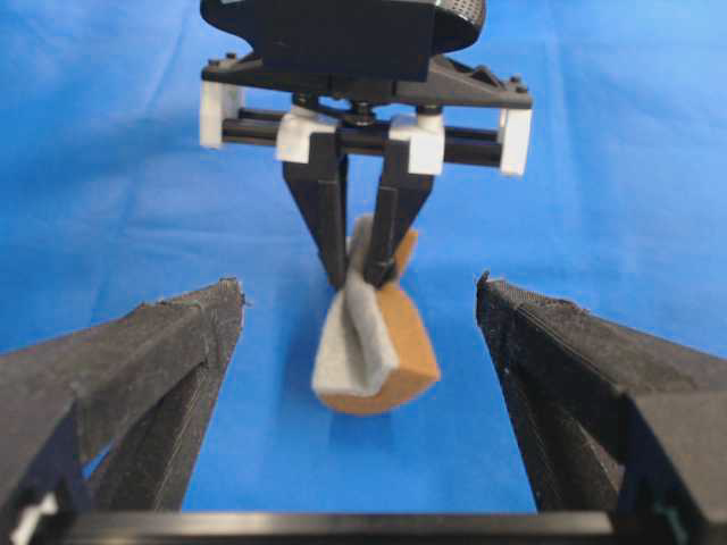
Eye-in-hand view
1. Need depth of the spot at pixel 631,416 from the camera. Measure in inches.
3.5
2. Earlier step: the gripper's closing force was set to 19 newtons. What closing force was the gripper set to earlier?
It was set to 19 newtons.
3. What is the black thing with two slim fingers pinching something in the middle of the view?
A robot gripper
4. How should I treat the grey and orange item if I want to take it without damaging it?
Hold it gently and wait for the fingers pinching it to open before pulling it away.
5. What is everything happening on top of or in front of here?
A blue cloth or sheet
